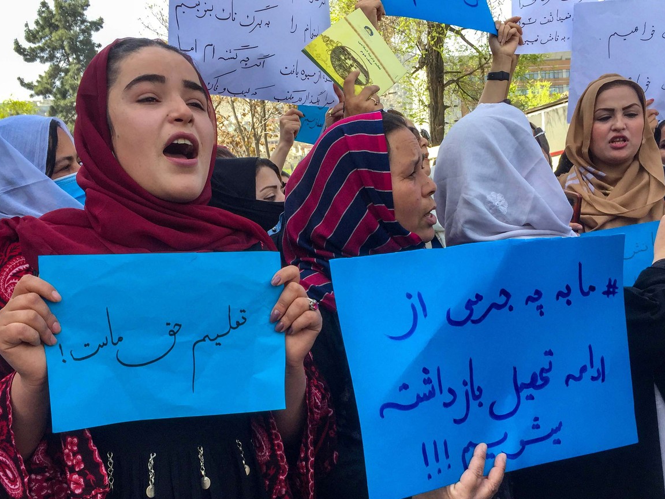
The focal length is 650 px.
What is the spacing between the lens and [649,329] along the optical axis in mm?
1748

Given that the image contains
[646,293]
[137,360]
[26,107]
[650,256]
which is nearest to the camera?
[137,360]

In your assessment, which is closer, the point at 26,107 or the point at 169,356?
the point at 169,356

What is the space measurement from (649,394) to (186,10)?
2225mm

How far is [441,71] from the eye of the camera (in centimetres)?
1510

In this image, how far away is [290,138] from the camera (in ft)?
12.3

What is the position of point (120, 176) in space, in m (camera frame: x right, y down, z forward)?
(-0.45, -0.15, 1.37)

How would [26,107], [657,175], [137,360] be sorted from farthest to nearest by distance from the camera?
[26,107], [657,175], [137,360]

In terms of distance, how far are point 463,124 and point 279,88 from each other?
3.66ft

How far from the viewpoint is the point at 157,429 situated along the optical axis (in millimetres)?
1303

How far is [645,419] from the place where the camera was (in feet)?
6.07

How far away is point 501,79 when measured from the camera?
2882 mm

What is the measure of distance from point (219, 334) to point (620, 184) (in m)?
2.02

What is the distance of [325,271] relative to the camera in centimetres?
178

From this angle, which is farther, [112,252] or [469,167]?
[469,167]

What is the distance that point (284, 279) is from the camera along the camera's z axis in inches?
50.0

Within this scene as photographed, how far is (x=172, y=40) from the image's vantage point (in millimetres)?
2713

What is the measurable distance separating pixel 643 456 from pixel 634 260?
60 centimetres

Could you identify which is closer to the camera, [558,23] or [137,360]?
[137,360]

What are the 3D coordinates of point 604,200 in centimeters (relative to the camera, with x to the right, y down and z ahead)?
(106, -19, 257)

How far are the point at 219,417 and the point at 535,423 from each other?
0.70m

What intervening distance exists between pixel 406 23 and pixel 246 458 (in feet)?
47.3

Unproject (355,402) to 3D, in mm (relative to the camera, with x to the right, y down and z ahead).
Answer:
(54, 367, 1564)
